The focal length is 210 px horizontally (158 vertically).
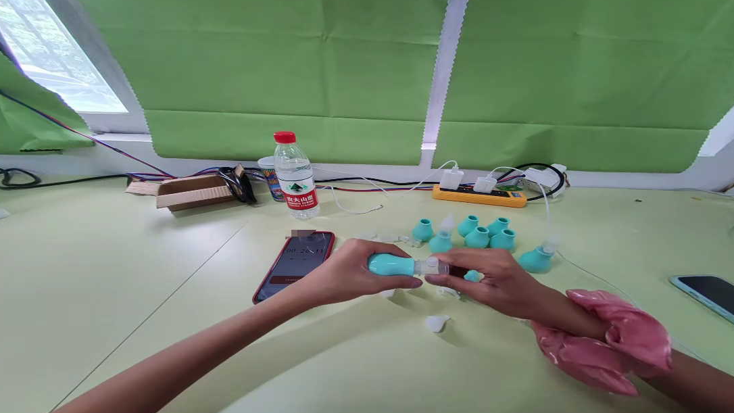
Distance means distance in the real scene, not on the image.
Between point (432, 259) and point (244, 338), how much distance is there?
17.8 centimetres

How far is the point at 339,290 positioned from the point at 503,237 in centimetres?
29.9

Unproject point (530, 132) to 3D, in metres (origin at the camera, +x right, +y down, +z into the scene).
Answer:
(0.392, -0.235, 0.482)

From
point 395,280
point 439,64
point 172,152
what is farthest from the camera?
point 172,152

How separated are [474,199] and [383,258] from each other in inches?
15.84

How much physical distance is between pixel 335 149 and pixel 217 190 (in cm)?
30.0

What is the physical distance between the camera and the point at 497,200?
0.50m

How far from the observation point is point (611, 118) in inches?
17.48

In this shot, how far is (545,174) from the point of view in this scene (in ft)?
1.72

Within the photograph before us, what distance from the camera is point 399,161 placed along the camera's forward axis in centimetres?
57.0

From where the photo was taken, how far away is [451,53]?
417 millimetres

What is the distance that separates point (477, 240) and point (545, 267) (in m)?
0.10

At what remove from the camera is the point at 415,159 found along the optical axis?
561 mm

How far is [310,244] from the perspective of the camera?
1.257 ft

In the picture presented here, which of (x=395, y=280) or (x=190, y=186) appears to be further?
(x=190, y=186)

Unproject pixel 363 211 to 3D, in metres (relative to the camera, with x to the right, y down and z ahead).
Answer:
(-0.007, 0.015, 0.486)

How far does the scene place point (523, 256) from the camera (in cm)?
33.7

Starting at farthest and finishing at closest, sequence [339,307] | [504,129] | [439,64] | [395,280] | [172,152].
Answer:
[172,152] > [504,129] > [439,64] > [339,307] > [395,280]

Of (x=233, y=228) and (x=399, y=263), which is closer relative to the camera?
(x=399, y=263)

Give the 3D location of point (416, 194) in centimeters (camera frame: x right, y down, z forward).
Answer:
(13.0, -4.0, 55.1)

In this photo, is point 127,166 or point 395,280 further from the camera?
point 127,166

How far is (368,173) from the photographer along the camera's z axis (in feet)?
1.99

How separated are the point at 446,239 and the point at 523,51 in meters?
0.49
